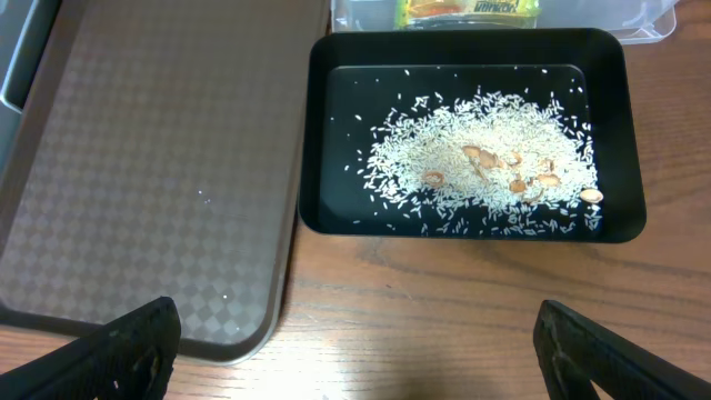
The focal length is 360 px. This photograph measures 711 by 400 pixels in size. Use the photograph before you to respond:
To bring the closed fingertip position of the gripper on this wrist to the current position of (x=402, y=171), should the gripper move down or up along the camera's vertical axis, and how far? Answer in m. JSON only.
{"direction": "up", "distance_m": 0.059}

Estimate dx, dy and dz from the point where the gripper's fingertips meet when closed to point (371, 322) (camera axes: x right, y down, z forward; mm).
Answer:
(17, 73, 217)

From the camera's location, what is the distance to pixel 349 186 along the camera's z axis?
1.103 ft

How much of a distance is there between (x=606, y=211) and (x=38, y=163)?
21.50 inches

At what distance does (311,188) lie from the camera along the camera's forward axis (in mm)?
329

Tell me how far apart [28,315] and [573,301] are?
0.490m

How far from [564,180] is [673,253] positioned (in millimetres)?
106

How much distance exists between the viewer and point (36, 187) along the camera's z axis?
1.185ft

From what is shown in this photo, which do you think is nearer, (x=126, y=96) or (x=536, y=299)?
(x=536, y=299)

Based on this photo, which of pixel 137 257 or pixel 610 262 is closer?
pixel 610 262

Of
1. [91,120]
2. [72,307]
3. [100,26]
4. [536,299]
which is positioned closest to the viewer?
[536,299]

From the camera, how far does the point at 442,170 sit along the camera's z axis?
12.91 inches

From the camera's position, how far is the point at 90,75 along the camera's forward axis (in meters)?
0.385

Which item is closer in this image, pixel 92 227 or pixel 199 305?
pixel 199 305

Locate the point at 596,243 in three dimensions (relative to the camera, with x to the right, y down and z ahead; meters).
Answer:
(0.211, 0.039, 0.309)

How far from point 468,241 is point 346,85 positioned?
0.624ft

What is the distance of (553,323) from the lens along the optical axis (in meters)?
0.087

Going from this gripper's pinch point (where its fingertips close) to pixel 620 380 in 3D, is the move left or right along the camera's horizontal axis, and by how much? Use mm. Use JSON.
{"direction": "right", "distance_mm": 49}

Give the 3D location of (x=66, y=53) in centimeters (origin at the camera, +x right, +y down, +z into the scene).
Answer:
(-31.4, -15.9, 39.2)

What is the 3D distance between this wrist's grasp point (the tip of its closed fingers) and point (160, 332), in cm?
4.7

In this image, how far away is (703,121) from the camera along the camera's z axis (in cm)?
32.4

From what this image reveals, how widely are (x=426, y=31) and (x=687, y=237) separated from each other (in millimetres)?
285

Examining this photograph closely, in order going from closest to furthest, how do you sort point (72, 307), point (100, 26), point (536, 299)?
1. point (536, 299)
2. point (72, 307)
3. point (100, 26)

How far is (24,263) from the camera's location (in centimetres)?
34.5

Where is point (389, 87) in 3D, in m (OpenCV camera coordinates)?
(0.037, -0.109, 0.355)

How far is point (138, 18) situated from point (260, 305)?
342mm

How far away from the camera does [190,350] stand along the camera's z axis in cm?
31.4
